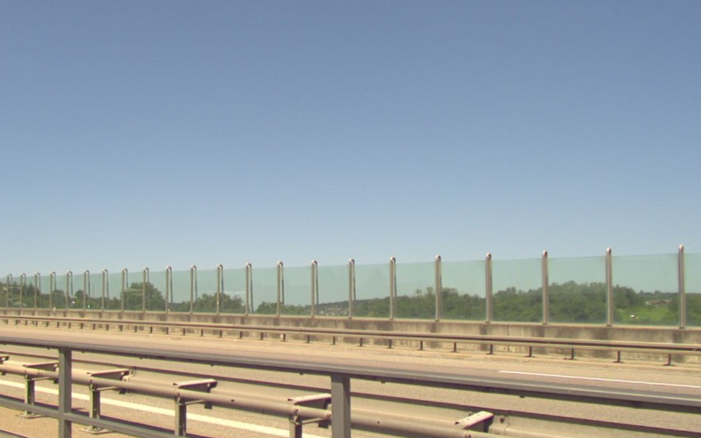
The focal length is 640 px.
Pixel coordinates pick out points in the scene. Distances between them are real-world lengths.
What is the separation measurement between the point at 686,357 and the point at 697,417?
38.8ft

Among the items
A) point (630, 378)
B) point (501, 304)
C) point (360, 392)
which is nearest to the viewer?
point (360, 392)

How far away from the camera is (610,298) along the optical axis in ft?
72.6

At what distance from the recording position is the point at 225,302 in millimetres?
31885

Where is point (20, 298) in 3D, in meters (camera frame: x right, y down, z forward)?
(-23.36, 5.39, 42.44)

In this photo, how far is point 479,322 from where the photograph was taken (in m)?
24.4

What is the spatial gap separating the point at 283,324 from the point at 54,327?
19.5m

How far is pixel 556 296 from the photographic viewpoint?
75.5ft

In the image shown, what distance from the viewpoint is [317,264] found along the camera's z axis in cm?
2875

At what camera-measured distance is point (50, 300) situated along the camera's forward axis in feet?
132

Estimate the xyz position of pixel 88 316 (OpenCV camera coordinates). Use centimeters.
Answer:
(-1629, 579, 3771)

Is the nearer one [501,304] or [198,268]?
[501,304]

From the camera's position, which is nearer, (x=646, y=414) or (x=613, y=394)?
(x=646, y=414)

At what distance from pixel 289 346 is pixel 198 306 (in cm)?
825

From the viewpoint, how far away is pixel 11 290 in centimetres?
4394

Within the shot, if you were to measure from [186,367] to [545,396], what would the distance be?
27.8ft

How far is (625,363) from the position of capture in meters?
20.6

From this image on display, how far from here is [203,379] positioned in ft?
41.7

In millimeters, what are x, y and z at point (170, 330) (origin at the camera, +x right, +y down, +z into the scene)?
(-9264, 5529, 31839)

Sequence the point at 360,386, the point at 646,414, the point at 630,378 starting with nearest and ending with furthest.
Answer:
the point at 646,414 → the point at 360,386 → the point at 630,378

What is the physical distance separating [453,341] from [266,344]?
8.39 meters

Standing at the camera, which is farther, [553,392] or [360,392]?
[553,392]

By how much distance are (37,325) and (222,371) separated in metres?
30.5
